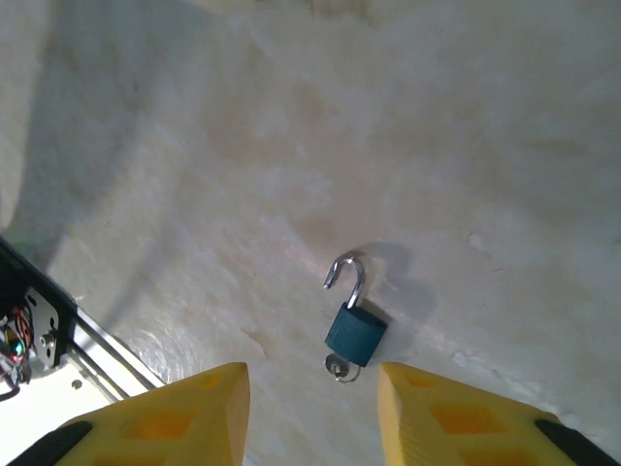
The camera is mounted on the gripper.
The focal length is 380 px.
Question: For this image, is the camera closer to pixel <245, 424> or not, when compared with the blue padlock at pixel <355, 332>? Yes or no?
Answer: Yes

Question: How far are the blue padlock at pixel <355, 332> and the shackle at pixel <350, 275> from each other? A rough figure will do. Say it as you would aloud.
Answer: Twenty-nine millimetres

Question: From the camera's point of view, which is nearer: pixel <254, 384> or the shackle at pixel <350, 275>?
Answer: The shackle at pixel <350, 275>

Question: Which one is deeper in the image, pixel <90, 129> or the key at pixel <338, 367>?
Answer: Pixel <90, 129>

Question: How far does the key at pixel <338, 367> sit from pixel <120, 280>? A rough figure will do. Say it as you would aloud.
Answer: One hundred eighty-seven millimetres

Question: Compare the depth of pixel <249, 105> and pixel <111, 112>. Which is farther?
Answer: Pixel <111, 112>

